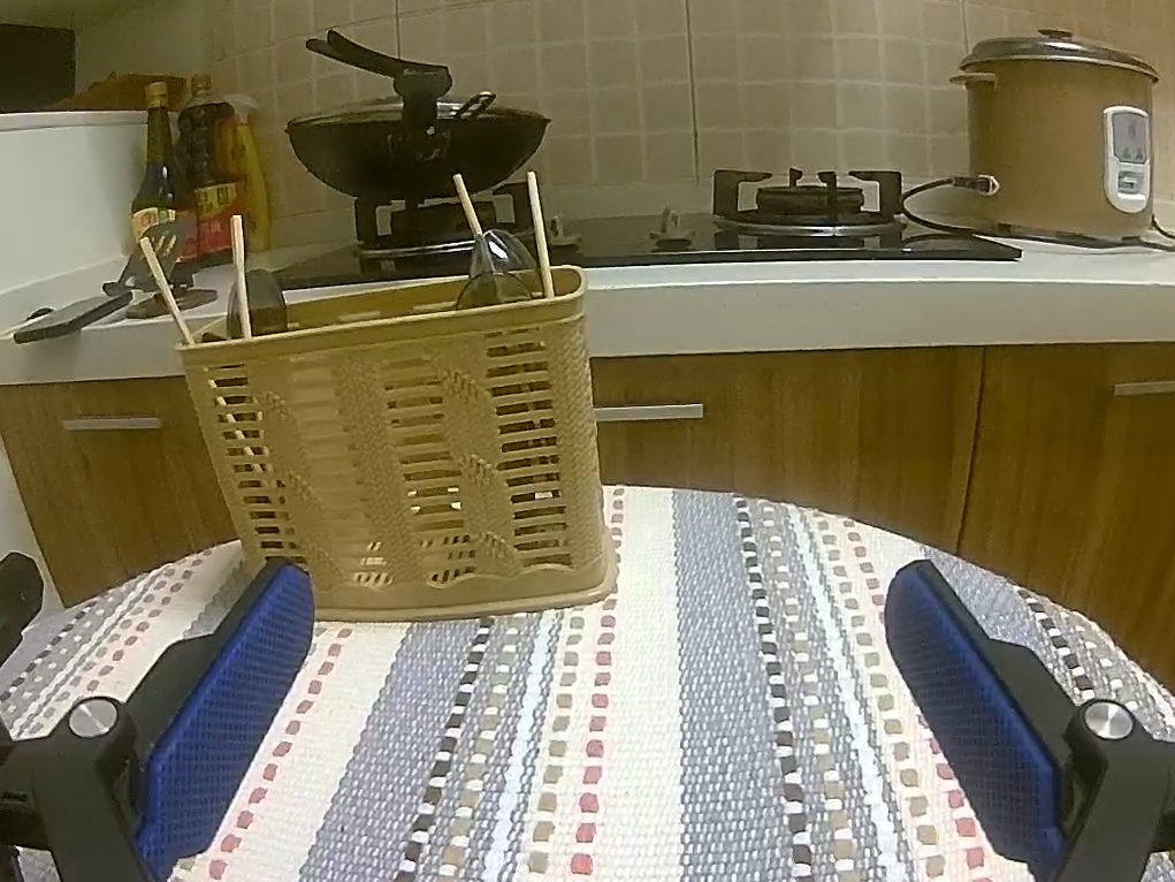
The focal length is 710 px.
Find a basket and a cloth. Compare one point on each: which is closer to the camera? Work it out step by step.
Basket: pixel (399, 442), depth ≈ 29.1 cm
Cloth: pixel (655, 853), depth ≈ 18.8 cm
Depths: 18.8 < 29.1
Closer to the camera: cloth
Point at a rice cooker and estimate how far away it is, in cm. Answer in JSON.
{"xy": [1058, 115], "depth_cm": 64.1}
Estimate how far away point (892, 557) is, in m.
0.324
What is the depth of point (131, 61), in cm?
98.8
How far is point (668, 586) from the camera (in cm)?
32.8
